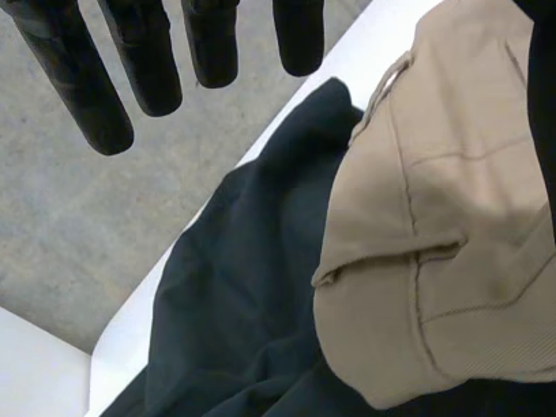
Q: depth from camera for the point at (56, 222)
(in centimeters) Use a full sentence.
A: The point at (56, 222) has a depth from the camera of 65.9 centimeters.
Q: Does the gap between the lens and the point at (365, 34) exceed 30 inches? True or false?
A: false
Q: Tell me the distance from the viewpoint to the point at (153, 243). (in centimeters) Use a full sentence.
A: The range from the camera to the point at (153, 243) is 69.8 centimeters.
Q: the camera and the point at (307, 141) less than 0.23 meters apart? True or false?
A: false
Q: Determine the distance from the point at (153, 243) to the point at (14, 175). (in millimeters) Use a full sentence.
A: As the crow flies, the point at (153, 243) to the point at (14, 175) is 175 millimeters.
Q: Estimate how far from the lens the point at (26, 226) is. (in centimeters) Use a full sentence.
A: Seen from the camera, the point at (26, 226) lies at a depth of 65.1 centimeters.
